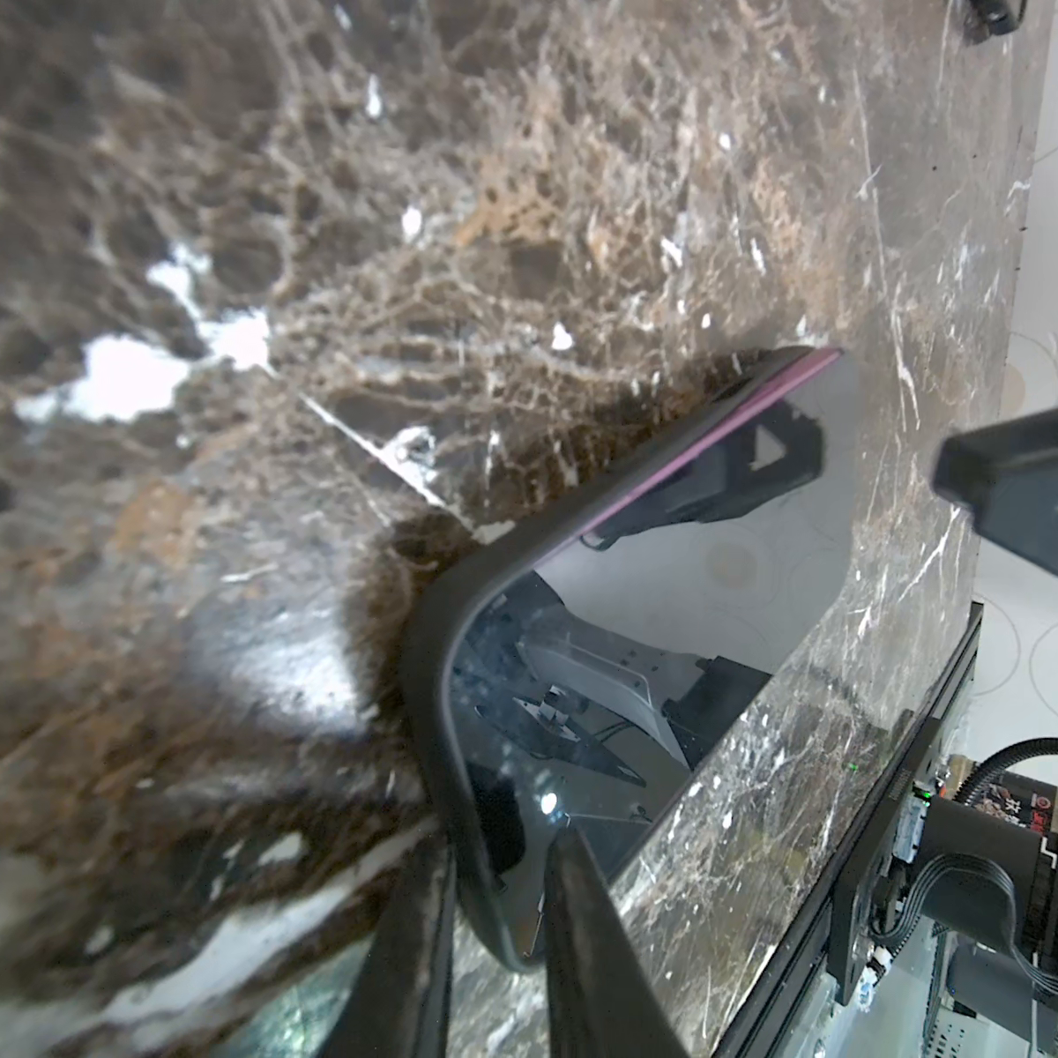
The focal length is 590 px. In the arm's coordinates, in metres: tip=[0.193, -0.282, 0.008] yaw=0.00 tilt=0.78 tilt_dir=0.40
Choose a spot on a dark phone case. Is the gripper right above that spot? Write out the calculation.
Dark phone case: at (487, 570)
Where the gripper would land: (488, 872)
Gap right in the picture: about 0.001 m
Gap up in the picture: about 0.046 m
Picture right, in the arm's axes = (cos(yaw), sin(yaw)) = (cos(0.00), sin(0.00)) = (1.000, 0.000)
Picture up, in the arm's axes = (-sin(yaw), cos(yaw)) = (0.000, 1.000)
Move = gap right * picture right + gap up * picture up = 0.001 * (1.000, 0.000) + 0.046 * (0.000, 1.000) = (0.001, 0.046) m
New position = tip + move = (0.193, -0.282) + (0.001, 0.046) = (0.194, -0.236) m
Length of the move = sqrt(0.001^2 + 0.046^2) = 0.046 m
Lined up (within 0.02 m)? 0.046 >= 0.02, so no
